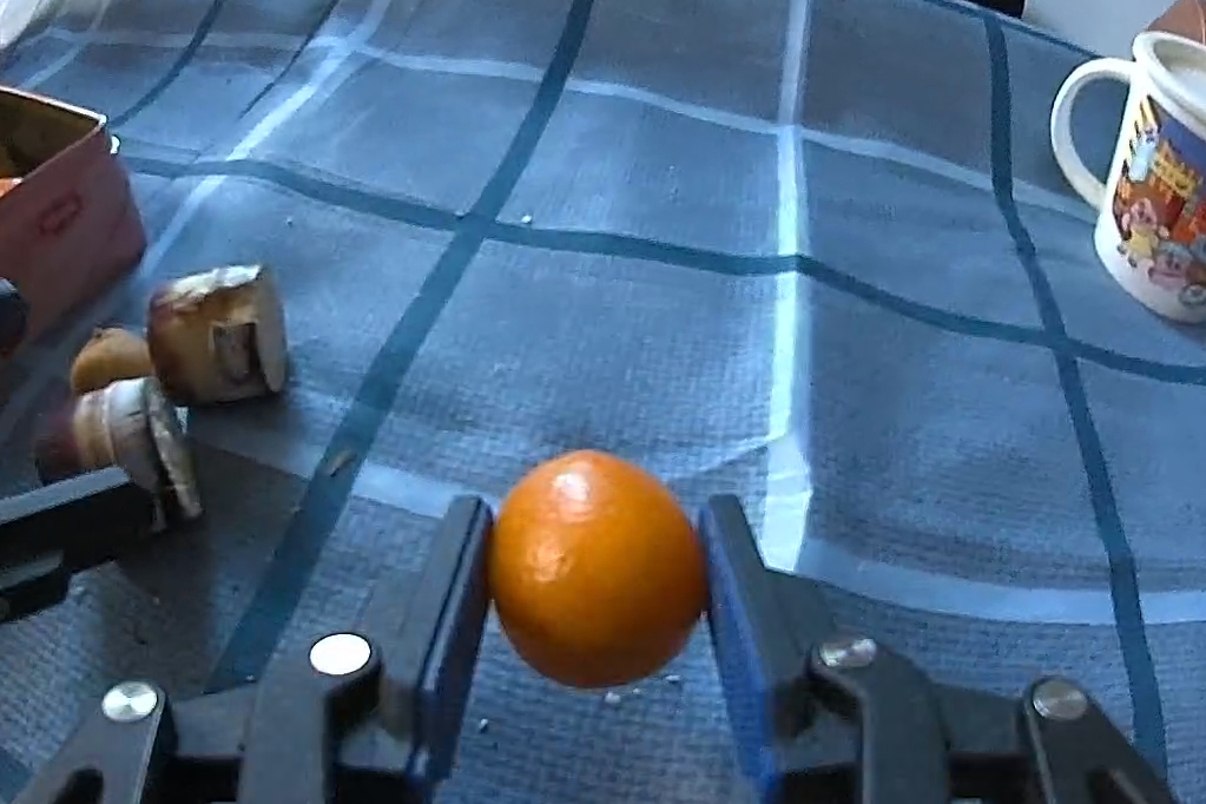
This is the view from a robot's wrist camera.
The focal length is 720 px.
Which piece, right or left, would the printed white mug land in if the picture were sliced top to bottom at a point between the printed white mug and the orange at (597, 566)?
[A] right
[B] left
A
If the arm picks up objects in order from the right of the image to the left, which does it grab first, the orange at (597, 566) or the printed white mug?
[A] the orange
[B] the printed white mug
B
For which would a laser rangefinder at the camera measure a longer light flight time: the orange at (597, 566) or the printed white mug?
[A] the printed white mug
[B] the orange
A
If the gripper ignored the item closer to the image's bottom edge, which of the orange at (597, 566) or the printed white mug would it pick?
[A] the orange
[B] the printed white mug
B
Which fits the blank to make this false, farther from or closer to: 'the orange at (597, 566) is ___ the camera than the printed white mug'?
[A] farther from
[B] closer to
A
